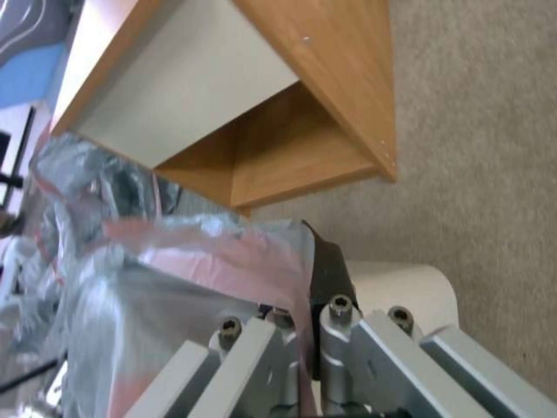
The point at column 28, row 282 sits 1.052 m from the camera.
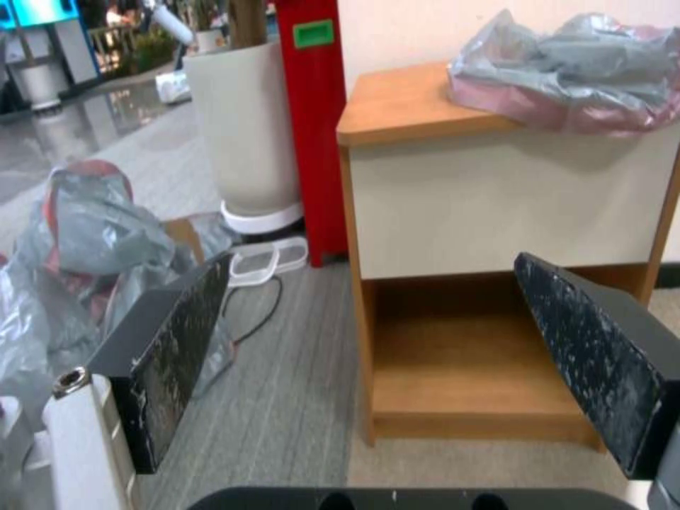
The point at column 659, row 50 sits 0.332 m from the camera.
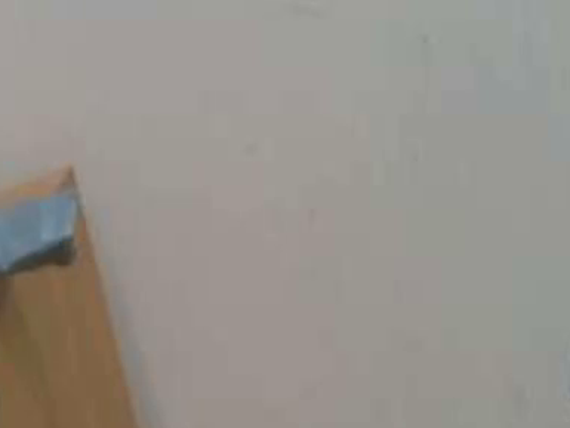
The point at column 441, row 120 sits 0.723 m from the camera.
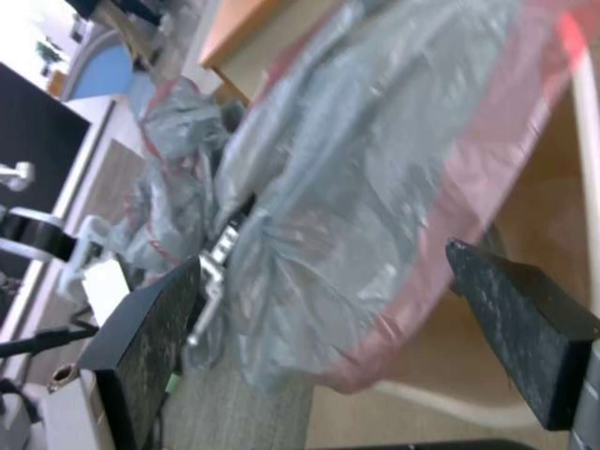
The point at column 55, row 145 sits 4.166 m from the camera.
